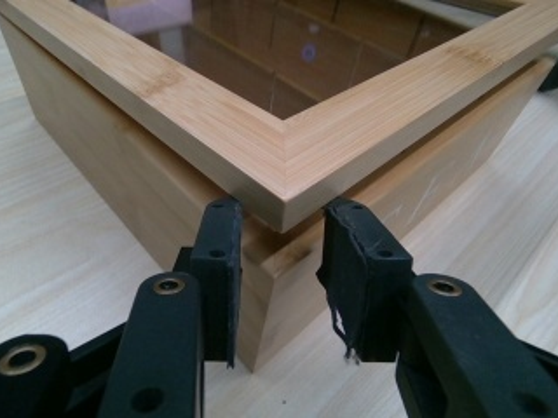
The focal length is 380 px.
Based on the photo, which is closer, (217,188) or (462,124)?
(217,188)

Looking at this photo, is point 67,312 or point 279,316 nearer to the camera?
point 279,316

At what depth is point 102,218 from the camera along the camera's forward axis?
0.204m

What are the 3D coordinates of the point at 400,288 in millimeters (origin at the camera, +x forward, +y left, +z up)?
(75, -23, -15)

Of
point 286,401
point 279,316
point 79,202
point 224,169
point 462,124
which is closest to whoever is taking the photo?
point 224,169

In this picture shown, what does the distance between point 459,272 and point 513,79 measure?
4.24 inches

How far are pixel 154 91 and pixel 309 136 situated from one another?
0.048 m

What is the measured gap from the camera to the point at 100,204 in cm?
21.1

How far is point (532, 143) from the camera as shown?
309mm

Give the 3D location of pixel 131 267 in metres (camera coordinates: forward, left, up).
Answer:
(0.186, 0.074, -0.029)

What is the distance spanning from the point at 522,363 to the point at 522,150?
0.295 meters

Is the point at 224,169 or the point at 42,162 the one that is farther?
the point at 42,162

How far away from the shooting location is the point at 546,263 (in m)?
0.224

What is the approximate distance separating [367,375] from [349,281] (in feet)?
0.338

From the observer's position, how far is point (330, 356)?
16.9 centimetres

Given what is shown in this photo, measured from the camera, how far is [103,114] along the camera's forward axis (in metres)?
0.145

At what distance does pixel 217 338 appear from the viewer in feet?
0.256

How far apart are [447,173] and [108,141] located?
0.165m

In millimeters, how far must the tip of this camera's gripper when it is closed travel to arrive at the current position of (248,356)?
66

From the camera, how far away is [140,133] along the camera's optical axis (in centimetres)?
13.1

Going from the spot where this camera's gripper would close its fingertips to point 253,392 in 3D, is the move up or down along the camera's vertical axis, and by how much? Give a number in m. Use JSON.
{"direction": "down", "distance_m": 0.068}

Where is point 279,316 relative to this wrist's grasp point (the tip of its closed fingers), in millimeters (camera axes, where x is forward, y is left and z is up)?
(4, 1, -26)

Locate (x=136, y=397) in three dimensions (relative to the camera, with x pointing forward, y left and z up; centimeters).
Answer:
(4.7, 1.8, -2.4)

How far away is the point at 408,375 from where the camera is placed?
2.81 inches

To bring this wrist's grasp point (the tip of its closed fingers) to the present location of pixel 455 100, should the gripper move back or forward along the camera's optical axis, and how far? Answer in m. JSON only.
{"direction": "forward", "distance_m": 0.025}

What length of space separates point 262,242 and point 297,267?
11mm

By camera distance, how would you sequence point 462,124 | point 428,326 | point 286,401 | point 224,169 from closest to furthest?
point 428,326 → point 224,169 → point 286,401 → point 462,124
